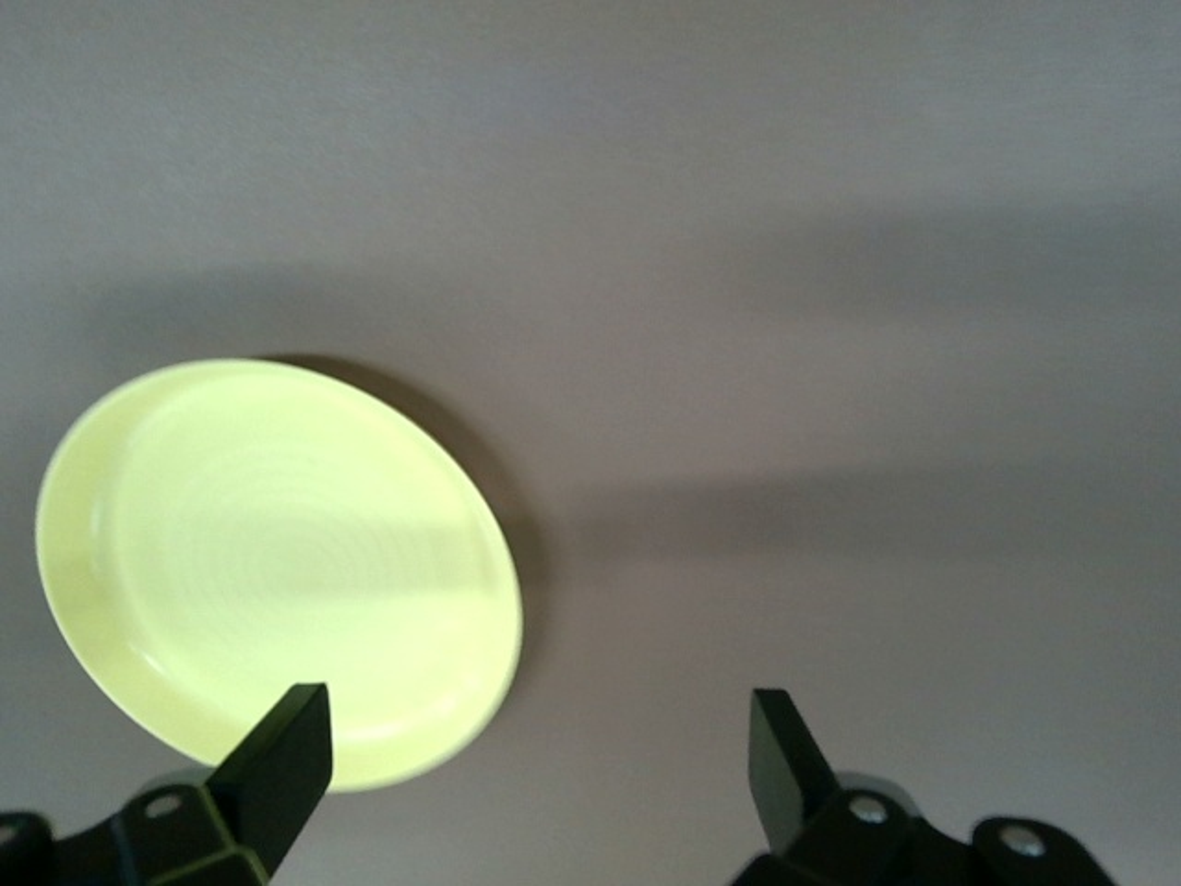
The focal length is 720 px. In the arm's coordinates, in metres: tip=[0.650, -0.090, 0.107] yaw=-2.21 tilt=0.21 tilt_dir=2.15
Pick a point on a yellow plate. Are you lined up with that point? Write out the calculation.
Yellow plate: at (255, 530)
Spot straight below the gripper: (584, 516)
Error right in the picture ~ -0.126 m
Error up in the picture ~ -0.006 m
Picture right, in the arm's axes = (cos(yaw), sin(yaw)) = (cos(-2.21), sin(-2.21)) = (-0.597, -0.803)
Picture up, in the arm's axes = (-sin(yaw), cos(yaw)) = (0.803, -0.597)
Move = error right * picture right + error up * picture up = -0.126 * (-0.597, -0.803) + (-0.006) * (0.803, -0.597) = (0.070, 0.105) m
Goal = tip + move = (0.650, -0.090) + (0.070, 0.105) = (0.720, 0.015) m
Length of the move = sqrt(0.070**2 + 0.105**2) = 0.126 m
Lined up (within 0.02 m)? 0.126 >= 0.02, so no
